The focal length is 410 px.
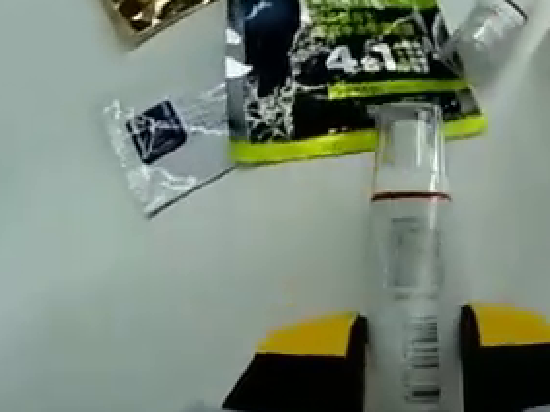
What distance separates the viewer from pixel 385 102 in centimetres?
17.6

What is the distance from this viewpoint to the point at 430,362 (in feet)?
0.35

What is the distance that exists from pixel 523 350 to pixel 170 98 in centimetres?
16.3

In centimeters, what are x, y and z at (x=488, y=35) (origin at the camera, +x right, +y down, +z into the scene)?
(10.0, -8.0, 16.4)

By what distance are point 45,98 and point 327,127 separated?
139 mm

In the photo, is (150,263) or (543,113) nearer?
(150,263)

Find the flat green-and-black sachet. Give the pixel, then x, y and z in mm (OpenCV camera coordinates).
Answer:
(333, 34), at (26, -82, 185)

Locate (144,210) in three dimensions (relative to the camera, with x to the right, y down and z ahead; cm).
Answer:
(-5.4, 0.4, 16.5)

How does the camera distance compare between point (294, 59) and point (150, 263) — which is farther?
point (294, 59)

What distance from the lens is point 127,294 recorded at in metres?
0.16

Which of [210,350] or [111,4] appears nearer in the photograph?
[210,350]

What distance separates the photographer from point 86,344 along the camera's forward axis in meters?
0.15

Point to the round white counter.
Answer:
[2, 199]

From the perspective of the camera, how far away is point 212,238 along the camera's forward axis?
162 mm

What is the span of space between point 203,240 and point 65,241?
0.06 meters

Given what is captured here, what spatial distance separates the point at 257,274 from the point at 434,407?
0.08m

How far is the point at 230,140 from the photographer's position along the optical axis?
0.17 meters

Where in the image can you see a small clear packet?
(164, 140)

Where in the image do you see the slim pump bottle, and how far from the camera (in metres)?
(409,257), 0.116 metres

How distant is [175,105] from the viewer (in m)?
0.17

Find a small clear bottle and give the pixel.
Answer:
(498, 8)

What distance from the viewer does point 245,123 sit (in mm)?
172
